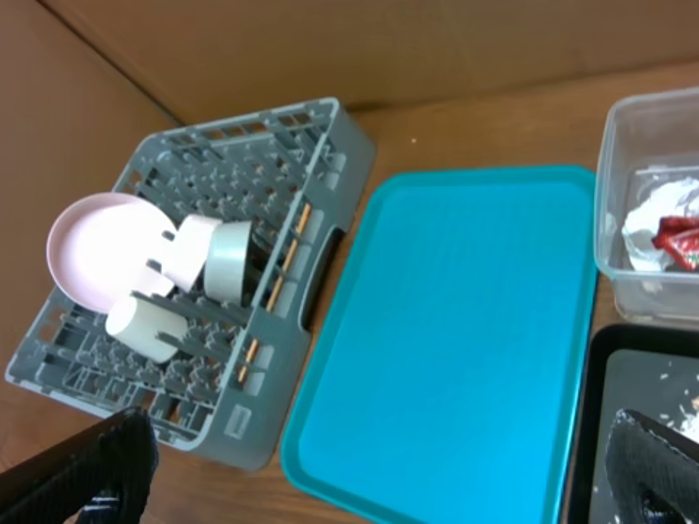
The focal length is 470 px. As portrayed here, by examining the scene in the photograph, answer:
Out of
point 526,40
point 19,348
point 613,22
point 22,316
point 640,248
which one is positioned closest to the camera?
point 640,248

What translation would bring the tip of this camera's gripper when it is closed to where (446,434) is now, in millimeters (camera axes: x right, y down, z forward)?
(92, 138, 372)

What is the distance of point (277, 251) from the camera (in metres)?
0.580

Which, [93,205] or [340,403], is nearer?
[340,403]

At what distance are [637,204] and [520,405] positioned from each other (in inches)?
9.41

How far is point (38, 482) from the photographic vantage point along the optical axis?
0.067m

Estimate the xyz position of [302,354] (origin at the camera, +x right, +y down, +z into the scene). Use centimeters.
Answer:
(-5.9, 11.8, 60.8)

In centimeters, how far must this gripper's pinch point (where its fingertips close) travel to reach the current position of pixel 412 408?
42.7

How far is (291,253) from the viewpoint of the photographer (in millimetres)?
606

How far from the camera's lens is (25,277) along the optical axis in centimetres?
88.8

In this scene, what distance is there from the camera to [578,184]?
51.9cm

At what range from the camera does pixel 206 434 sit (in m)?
0.500

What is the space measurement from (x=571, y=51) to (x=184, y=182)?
2.286ft

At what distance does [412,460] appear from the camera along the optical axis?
472mm

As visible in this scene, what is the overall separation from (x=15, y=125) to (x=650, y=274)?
100.6cm

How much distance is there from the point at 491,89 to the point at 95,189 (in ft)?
2.595

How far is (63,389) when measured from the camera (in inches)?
29.32

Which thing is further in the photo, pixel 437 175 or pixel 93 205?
pixel 93 205

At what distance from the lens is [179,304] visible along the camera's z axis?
0.668 m

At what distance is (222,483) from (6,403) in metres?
0.531

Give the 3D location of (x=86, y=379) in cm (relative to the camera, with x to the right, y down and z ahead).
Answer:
(-42.9, 19.2, 79.8)

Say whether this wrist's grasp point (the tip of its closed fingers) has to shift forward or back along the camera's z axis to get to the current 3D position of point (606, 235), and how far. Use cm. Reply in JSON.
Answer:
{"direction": "forward", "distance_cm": 28.8}

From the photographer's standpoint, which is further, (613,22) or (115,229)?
(115,229)

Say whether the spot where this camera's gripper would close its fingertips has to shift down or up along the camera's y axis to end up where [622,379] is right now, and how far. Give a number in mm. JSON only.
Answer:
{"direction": "down", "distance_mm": 70}

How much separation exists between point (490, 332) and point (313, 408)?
8.92 inches

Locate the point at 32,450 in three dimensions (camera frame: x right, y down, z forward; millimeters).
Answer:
(-528, 315, 818)

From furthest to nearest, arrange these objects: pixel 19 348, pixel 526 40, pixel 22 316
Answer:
pixel 22 316 > pixel 19 348 > pixel 526 40
